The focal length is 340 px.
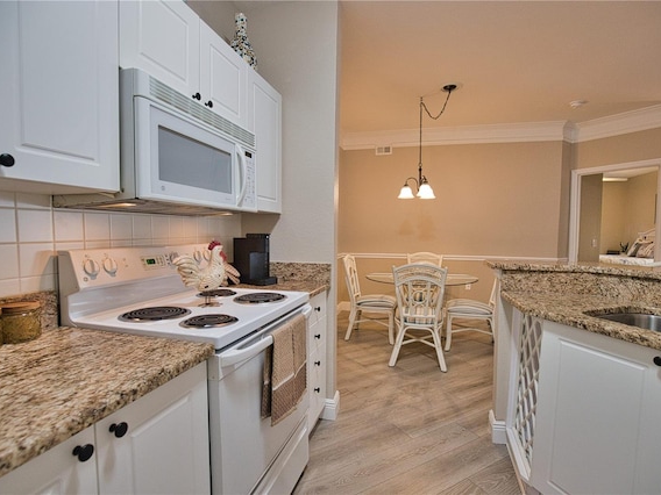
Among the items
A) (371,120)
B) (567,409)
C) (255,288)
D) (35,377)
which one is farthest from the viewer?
(371,120)

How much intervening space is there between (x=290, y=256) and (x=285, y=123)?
2.87 feet

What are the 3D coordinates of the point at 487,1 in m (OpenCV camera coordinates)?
(0.99, -1.55, 2.17)

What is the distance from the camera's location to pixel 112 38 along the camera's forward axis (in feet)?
3.53

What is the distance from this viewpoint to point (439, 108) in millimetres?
3970

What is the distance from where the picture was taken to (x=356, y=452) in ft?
6.29

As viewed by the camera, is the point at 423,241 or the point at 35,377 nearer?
the point at 35,377

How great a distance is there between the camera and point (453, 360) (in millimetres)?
3232

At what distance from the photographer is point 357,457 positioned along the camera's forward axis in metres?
1.88

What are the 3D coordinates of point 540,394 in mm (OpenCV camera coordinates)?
(899, 630, 1468)

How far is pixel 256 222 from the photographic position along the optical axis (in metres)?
2.35

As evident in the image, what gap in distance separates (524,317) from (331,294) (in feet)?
3.65

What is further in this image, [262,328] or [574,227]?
[574,227]

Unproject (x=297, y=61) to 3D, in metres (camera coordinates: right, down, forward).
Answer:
(-0.22, -1.21, 2.22)

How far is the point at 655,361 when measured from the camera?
3.63 feet

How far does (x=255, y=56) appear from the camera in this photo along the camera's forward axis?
2.18 meters

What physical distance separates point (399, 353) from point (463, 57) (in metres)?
2.71

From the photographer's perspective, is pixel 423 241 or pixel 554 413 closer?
pixel 554 413

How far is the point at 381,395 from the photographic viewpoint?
8.37 ft

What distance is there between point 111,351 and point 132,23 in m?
1.06

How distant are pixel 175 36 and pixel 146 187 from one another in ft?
2.14

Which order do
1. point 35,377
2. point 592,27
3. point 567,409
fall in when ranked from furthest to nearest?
point 592,27 > point 567,409 > point 35,377

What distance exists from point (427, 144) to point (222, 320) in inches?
170
